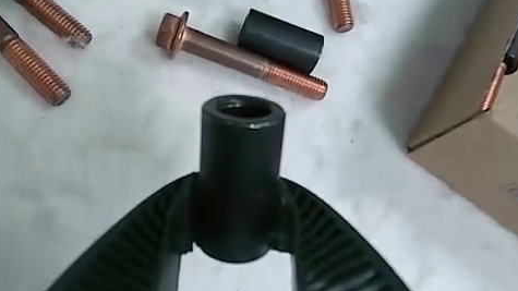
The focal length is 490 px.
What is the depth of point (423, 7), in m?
0.241
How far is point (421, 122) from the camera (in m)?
0.213
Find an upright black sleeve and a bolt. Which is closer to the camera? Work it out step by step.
Upright black sleeve: at (239, 168), depth ≈ 11.3 cm
Bolt: at (237, 59), depth ≈ 19.7 cm
Compare the depths: 11.3 < 19.7
Closer: upright black sleeve
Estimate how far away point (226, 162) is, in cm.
11.3
